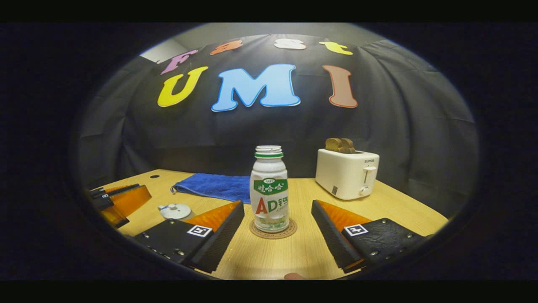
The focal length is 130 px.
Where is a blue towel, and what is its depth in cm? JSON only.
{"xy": [214, 185], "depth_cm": 38.1}
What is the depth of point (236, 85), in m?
0.42
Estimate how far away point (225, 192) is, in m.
0.36
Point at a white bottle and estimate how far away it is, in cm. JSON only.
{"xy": [269, 193], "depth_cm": 17.6}
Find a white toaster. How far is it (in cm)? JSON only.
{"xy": [346, 172], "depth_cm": 27.8}
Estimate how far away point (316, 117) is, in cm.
44.3
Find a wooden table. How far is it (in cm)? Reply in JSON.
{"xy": [294, 252], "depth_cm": 14.6}
